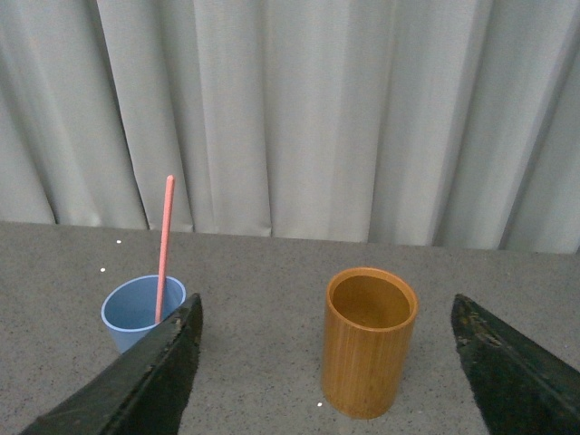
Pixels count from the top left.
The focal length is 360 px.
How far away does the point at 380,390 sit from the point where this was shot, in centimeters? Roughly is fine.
34 centimeters
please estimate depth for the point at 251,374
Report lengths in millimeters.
404 millimeters
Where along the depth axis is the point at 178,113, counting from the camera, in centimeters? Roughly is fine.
57 centimeters
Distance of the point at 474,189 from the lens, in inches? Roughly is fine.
24 inches
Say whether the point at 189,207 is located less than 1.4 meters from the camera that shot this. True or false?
true
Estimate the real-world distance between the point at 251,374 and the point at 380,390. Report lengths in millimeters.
145 millimeters
